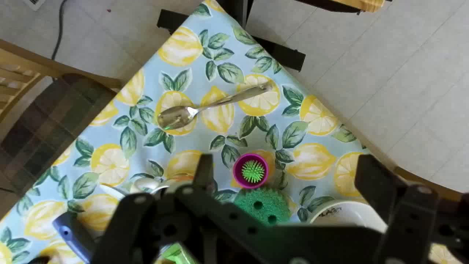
Q: Reading the image from its top edge downward, does the shiny metal spoon at (221, 101) come after the small round magenta cup at (237, 171)?
A: no
Q: A curtain is raised over the photo from its bottom edge. Which of the small round magenta cup at (237, 171) or the shiny metal spoon at (221, 101) gets covered first?
A: the small round magenta cup
